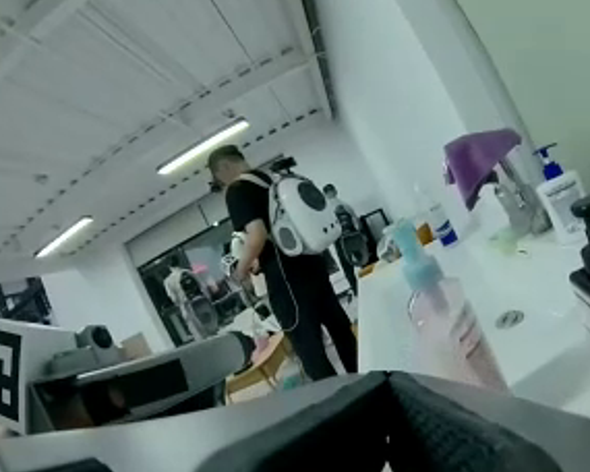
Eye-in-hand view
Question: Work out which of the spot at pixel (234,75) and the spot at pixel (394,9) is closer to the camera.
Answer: the spot at pixel (394,9)

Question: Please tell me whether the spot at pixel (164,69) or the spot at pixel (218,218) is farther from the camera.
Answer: the spot at pixel (218,218)

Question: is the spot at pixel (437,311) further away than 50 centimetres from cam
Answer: no

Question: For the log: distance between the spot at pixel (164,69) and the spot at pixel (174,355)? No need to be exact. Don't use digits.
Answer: three hundred seventeen centimetres

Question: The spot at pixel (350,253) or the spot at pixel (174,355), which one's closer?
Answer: the spot at pixel (174,355)

